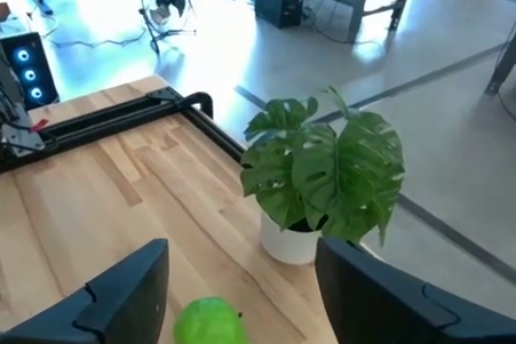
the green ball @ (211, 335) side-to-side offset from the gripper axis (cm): left by 1.5
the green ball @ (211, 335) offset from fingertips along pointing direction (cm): 20.1
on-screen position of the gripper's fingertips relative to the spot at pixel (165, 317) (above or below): above
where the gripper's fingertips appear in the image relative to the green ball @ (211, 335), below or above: above
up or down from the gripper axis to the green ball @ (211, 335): down
